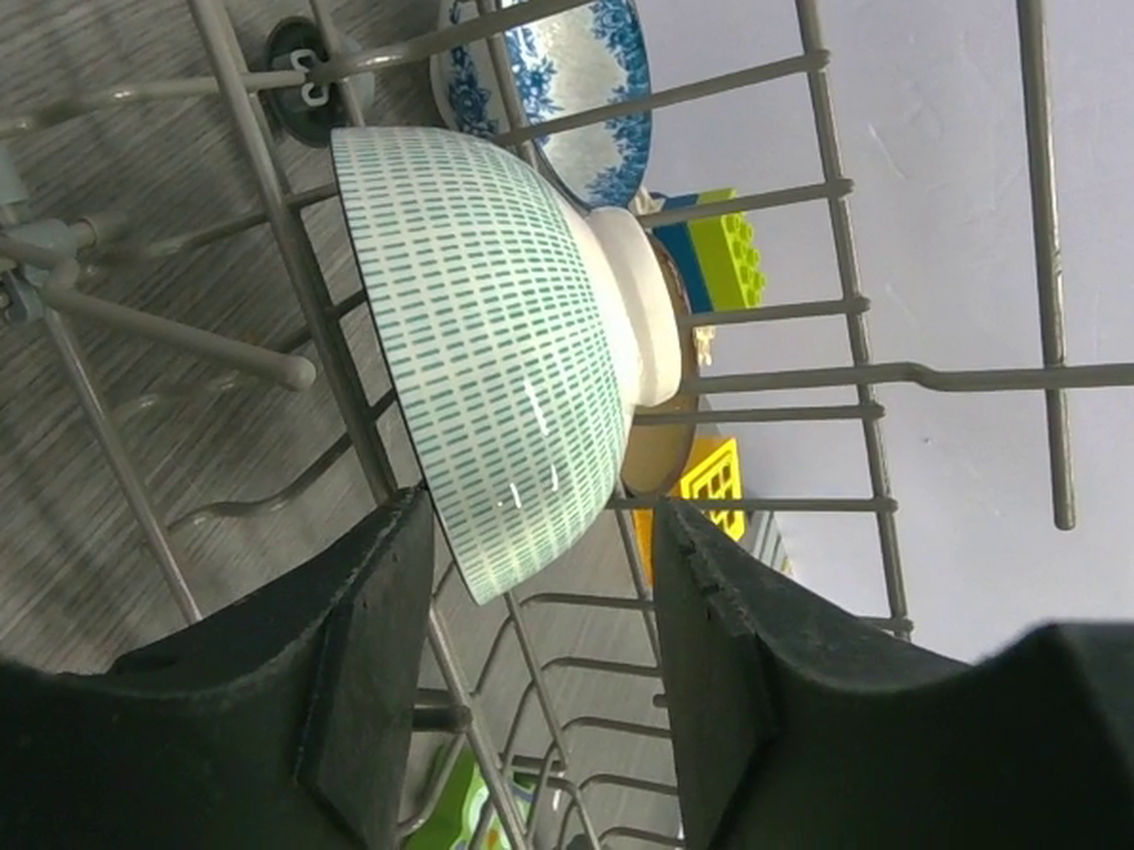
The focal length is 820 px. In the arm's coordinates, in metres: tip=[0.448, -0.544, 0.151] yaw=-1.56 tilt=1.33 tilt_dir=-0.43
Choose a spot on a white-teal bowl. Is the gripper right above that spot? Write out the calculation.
White-teal bowl: pixel (516, 288)
Spot straight below the gripper: (506, 498)
Error right in the picture ≈ -0.004 m
Error up in the picture ≈ 0.040 m
Picture right, in the arm's axes = (cos(yaw), sin(yaw)) = (cos(-1.56), sin(-1.56)) = (0.011, -1.000)
Picture up, in the arm's axes = (-sin(yaw), cos(yaw)) = (1.000, 0.011)
Move = error right × picture right + error up × picture up = -0.004 × (0.011, -1.000) + 0.040 × (1.000, 0.011) = (0.040, 0.004) m
Goal = tip + move = (0.448, -0.544) + (0.040, 0.004) = (0.488, -0.540) m
Distance to move = √(0.040² + 0.004²) = 0.040 m
Lined up (within 0.02 m)? 0.040 ≥ 0.02, so no
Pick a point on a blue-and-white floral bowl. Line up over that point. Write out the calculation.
Blue-and-white floral bowl: pixel (579, 59)
Spot straight below the gripper: (506, 498)
Error right in the picture ≈ 0.160 m
Error up in the picture ≈ 0.207 m
Picture right, in the arm's axes = (cos(yaw), sin(yaw)) = (cos(-1.56), sin(-1.56)) = (0.011, -1.000)
Picture up, in the arm's axes = (-sin(yaw), cos(yaw)) = (1.000, 0.011)
Move = error right × picture right + error up × picture up = 0.160 × (0.011, -1.000) + 0.207 × (1.000, 0.011) = (0.209, -0.158) m
Goal = tip + move = (0.448, -0.544) + (0.209, -0.158) = (0.657, -0.702) m
Distance to move = √(0.209² + (-0.158)²) = 0.262 m
Lined up before the move (within 0.02 m)? 0.262 ≥ 0.02, so no
